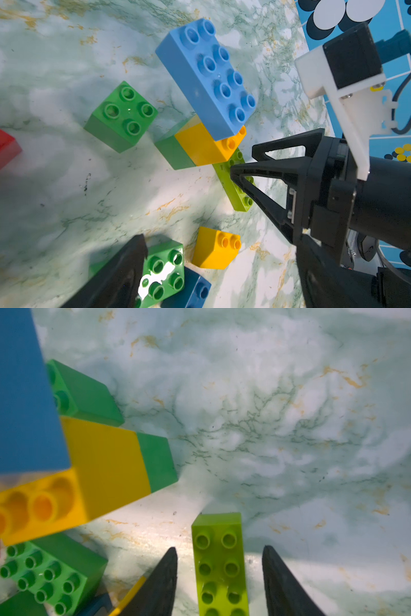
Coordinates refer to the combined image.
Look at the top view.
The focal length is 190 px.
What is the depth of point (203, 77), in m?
0.104
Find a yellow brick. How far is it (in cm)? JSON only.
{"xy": [200, 148], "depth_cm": 14.1}
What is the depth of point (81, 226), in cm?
13.3
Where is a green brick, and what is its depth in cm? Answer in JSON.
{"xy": [172, 154], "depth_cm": 17.0}
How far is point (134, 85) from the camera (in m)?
0.176
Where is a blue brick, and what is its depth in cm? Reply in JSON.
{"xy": [206, 73], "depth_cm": 10.3}
